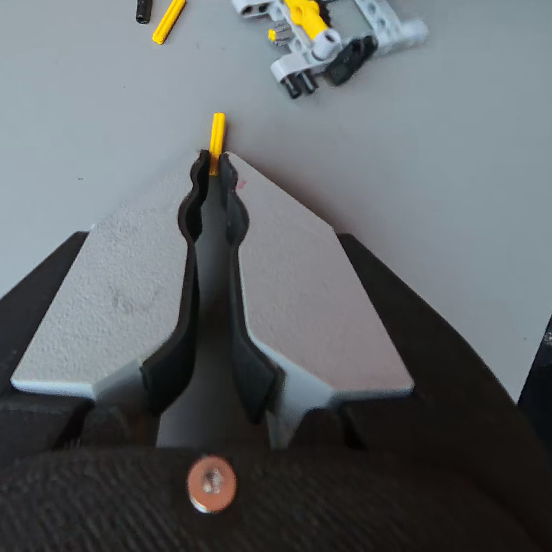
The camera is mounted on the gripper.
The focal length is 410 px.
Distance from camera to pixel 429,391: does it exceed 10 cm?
No
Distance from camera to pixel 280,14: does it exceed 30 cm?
No
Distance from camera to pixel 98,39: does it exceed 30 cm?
No
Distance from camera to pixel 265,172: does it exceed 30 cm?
No
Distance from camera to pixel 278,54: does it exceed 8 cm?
Yes
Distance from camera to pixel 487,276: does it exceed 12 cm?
Yes
